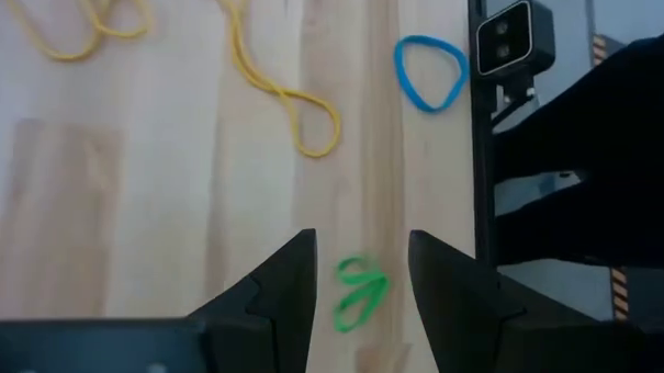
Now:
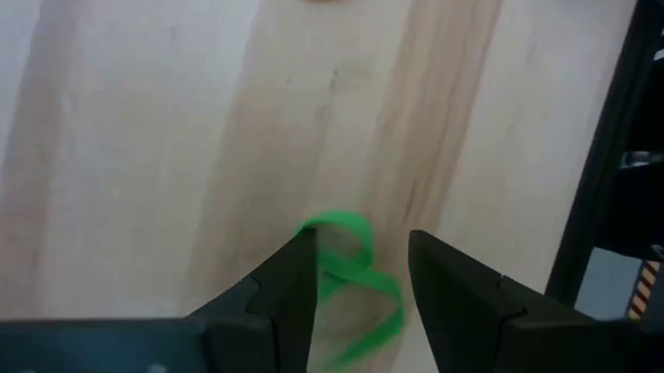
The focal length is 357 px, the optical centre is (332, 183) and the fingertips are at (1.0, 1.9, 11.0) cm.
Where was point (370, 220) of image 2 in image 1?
[367, 252]
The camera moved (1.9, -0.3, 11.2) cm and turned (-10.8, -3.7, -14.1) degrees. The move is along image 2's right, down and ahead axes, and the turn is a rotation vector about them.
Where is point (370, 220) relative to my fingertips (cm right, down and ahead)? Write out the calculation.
Same point in image 1: (367, 252)
Lens distortion: small, but the parallax is too slight for a reliable depth
Depth: about 11.6 cm
Right of the camera = (x - centre x) * depth / focal length = (370 - 332) * 11.6 / 357 = 1.2 cm
Down from the camera = (y - centre y) * depth / focal length = (220 - 183) * 11.6 / 357 = 1.2 cm
Offset = (right, down, depth) - fingertips = (1.2, 1.2, 11.6) - (1.0, 1.9, 11.0) = (0.2, -0.7, 0.6) cm
Is that point where the fingertips would close? maybe
